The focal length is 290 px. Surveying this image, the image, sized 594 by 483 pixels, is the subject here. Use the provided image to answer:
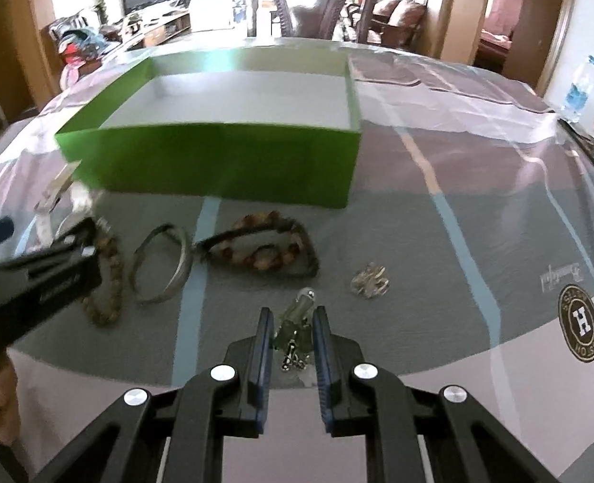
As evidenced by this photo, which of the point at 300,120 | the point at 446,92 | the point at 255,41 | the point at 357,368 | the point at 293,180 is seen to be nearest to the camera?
the point at 357,368

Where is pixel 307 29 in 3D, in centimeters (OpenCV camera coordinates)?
(3.7, -71.7, 80.4)

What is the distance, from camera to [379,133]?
0.318 meters

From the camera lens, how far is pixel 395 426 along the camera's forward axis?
2.13 inches

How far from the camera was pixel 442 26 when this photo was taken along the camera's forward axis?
4.933ft

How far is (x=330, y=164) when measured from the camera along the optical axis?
205mm

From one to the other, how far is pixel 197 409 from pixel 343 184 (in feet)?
0.618

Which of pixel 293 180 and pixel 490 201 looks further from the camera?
pixel 490 201

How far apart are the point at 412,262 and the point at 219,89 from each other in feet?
1.067

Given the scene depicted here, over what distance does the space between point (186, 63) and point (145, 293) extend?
1.025 feet

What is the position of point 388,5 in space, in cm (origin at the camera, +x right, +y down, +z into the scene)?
(97.0, -246.8, 222.8)

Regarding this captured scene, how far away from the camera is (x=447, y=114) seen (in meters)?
0.374

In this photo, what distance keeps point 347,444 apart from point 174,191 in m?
0.236

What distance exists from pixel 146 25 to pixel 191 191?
4261 mm

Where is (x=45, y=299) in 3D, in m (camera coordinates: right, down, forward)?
(-0.121, 0.028, 0.101)

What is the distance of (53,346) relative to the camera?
15.1 centimetres

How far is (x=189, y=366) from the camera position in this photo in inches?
6.25

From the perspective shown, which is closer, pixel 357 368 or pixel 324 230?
pixel 357 368

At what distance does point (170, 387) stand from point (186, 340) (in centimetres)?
3.2

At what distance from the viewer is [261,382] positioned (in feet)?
0.241

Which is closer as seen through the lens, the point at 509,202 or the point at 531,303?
the point at 531,303

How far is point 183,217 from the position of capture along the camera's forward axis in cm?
22.9

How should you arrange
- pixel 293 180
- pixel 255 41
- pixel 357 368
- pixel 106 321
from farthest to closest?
pixel 255 41 > pixel 293 180 > pixel 106 321 > pixel 357 368
